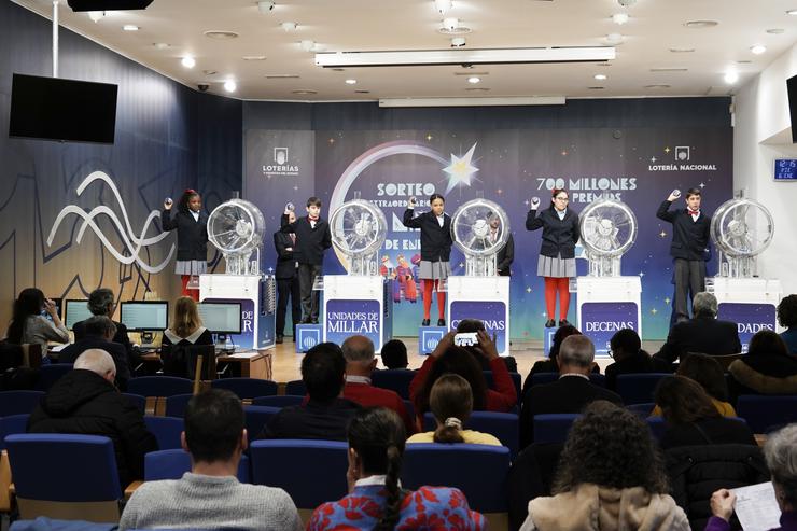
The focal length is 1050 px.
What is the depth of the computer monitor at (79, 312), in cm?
900.0
